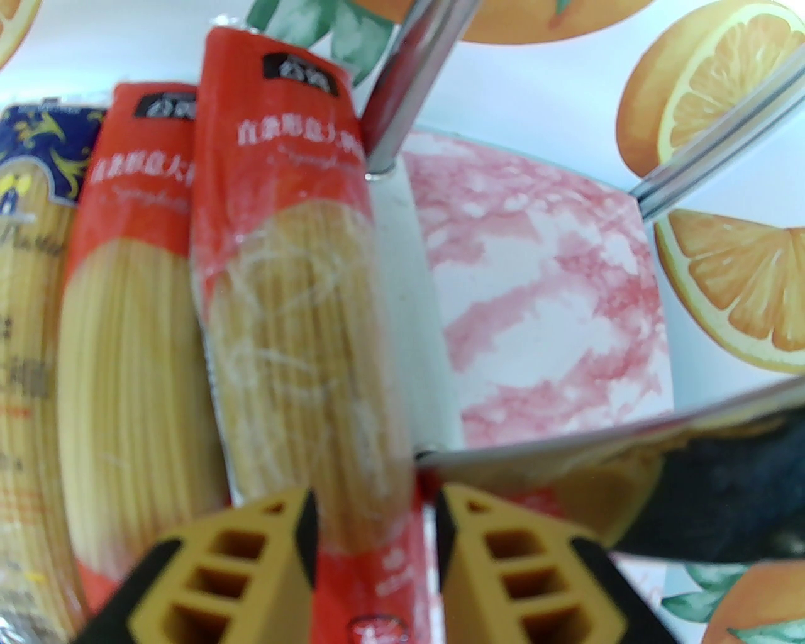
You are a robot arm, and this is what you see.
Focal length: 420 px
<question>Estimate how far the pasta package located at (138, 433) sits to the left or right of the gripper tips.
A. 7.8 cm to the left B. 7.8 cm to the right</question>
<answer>A</answer>
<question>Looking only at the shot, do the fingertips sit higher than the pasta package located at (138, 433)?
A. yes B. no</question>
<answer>B</answer>
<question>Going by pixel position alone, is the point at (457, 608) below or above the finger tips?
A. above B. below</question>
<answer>B</answer>
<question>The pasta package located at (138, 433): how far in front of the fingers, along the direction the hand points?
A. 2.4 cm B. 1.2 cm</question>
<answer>A</answer>
